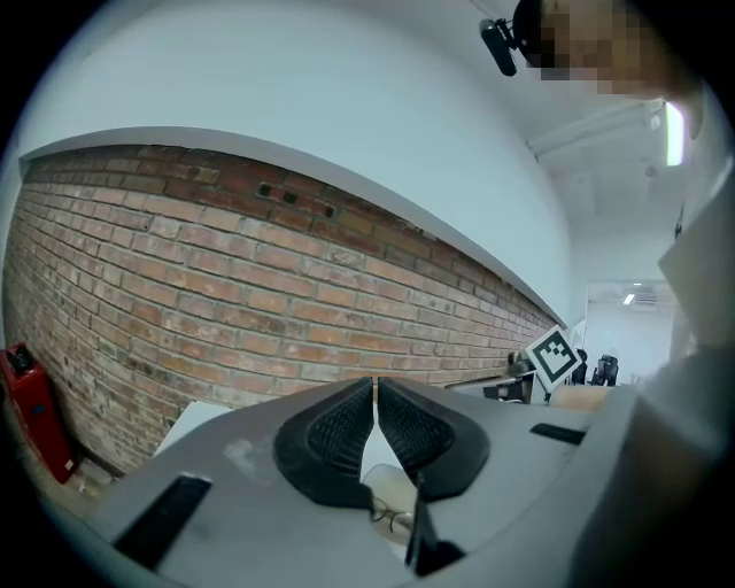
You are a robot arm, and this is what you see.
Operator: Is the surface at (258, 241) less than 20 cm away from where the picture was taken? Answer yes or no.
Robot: no
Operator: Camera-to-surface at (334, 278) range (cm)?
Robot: 48.3 cm
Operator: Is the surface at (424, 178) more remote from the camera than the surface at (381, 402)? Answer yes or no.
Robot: yes
